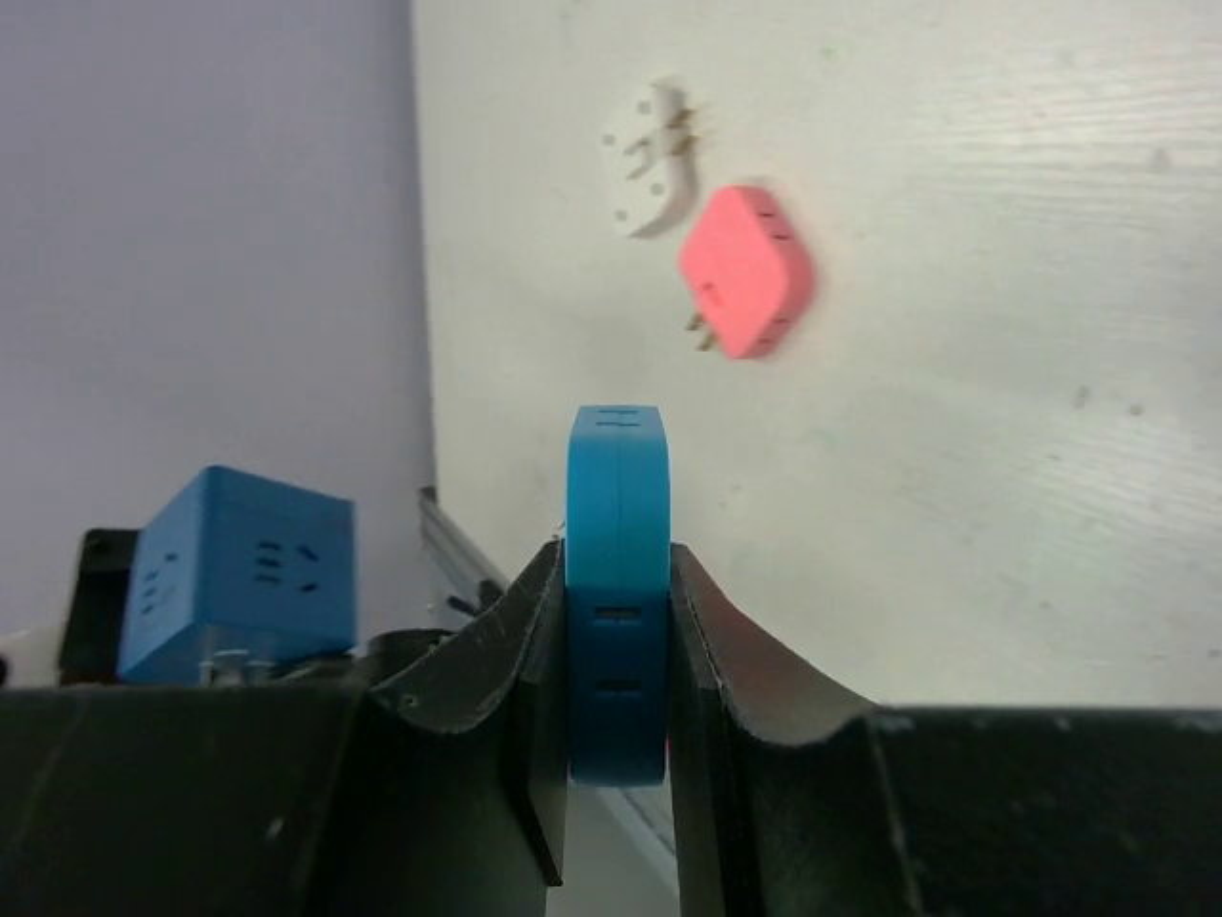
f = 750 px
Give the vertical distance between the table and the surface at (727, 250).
16 mm
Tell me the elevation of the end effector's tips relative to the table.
156 mm
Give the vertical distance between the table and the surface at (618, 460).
170 mm
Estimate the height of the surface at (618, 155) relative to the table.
16 mm
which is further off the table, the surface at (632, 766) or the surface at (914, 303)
the surface at (632, 766)
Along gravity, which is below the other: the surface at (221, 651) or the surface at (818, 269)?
the surface at (818, 269)
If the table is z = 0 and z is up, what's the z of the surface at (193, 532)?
229 mm
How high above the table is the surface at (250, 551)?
213 mm
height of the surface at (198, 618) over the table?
231 mm
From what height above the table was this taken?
227 mm
